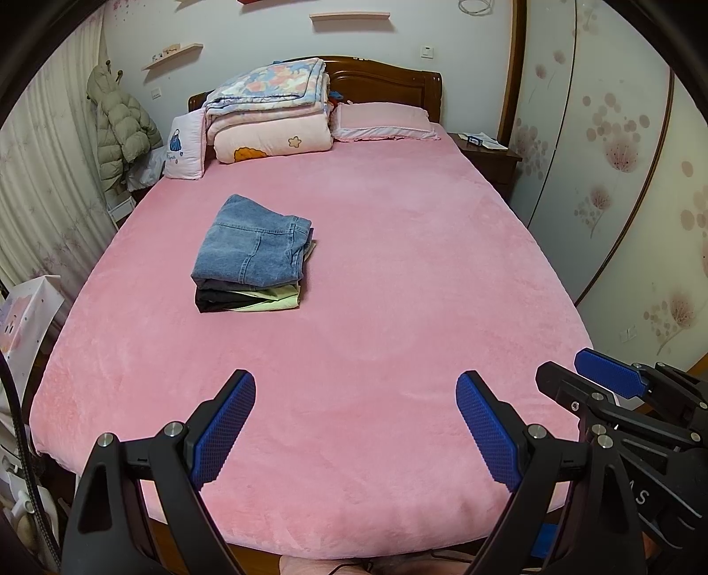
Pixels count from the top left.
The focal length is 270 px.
**Question:** What's the 3D distance the surface at (138, 294) to the surface at (486, 142) in centimeters? Just the number.
**Answer:** 206.7

**Question:** So which is further, the surface at (486, 142) or the surface at (296, 88)?
**Answer:** surface at (486, 142)

**Question:** What is the depth value of the surface at (360, 235) in centimeters? Just the number.
**Answer:** 77.2

**Question:** Estimate the distance from the camera to the surface at (524, 451). I need it in centimeters. Just the number.
**Answer:** 6.2

**Question:** Which is further off, the surface at (539, 411) or the surface at (317, 195)?
**Answer:** surface at (317, 195)

**Question:** Depth estimate for the surface at (138, 294), please. I need it in centimeters. Just the number.
**Answer:** 63.9

**Question:** If you measured straight from the surface at (317, 195) to the surface at (539, 411) with a ruler, what would you get in centimeters? Just the number.
**Answer:** 93.5

**Question:** Tell me how far it is between the surface at (360, 235) and the surface at (524, 451). I need it in centimeters. Just the number.
**Answer:** 74.5

